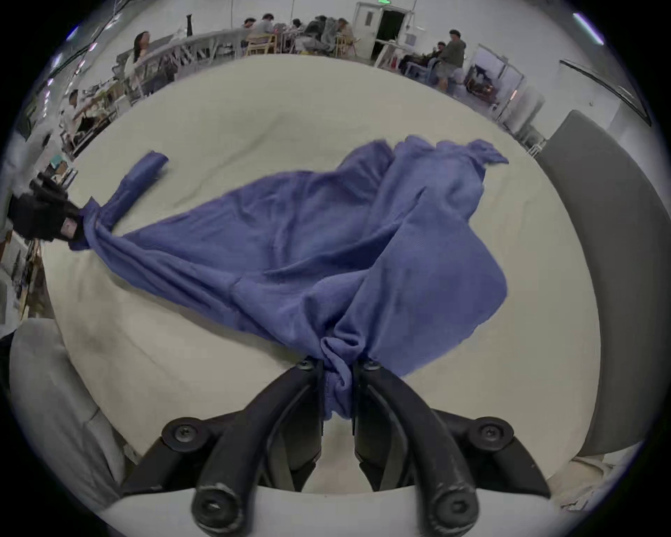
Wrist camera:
Work out how far pixel 232,129 is from the camera's viewpoint. [mm] Leave out the unit.
Answer: 233
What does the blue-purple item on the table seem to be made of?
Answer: It seems to be made of soft fabric.
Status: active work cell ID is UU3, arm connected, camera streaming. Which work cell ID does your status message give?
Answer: UU3
hey which is further back, pixel 327,161 or pixel 261,197
Answer: pixel 327,161
Any idea how far pixel 424,136 is from the blue long-sleeved shirt @ 309,236, in mm? Leave out the unit.
Answer: 351
Check whether the distance from the camera to the blue long-sleeved shirt @ 309,236 is below 80 millimetres. (Y/N)
Answer: N.
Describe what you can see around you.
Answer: A crumpled blue-purple garment lies on a round, pale table, held by the black gripper at the bottom and by another dark gripper at the left. A grey chair back stands on the right. Behind the table is a bright room with white walls, where several people sit at desks and on chairs.
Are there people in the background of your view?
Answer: Yes, several people are sitting in the background.
